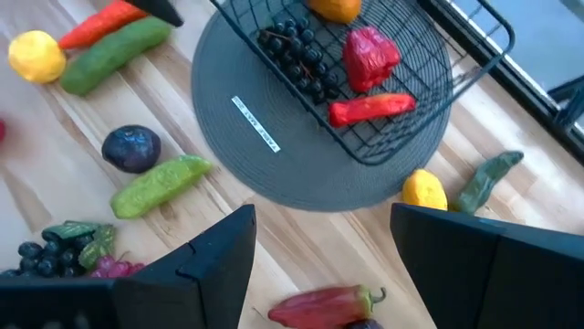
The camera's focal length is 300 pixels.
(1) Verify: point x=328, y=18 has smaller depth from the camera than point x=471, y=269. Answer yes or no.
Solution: no
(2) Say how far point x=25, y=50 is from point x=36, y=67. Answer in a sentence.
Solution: The real-world distance between point x=25, y=50 and point x=36, y=67 is approximately 2.2 cm.
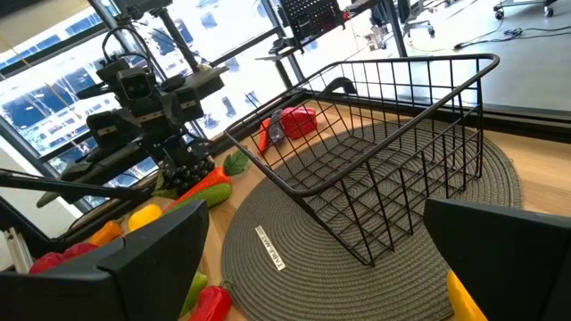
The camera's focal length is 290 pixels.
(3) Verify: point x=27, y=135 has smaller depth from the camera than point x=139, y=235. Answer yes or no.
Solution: no
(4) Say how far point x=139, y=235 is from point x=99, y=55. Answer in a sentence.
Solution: The real-world distance between point x=139, y=235 and point x=99, y=55 is approximately 382.9 cm.
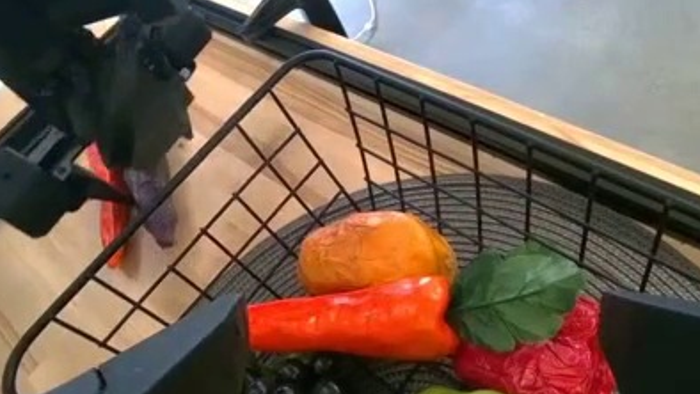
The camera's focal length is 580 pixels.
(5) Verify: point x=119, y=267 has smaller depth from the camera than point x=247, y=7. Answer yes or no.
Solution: yes
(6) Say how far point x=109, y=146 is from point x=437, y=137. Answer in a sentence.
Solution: The real-world distance between point x=109, y=146 and point x=437, y=137 is approximately 21.7 cm.
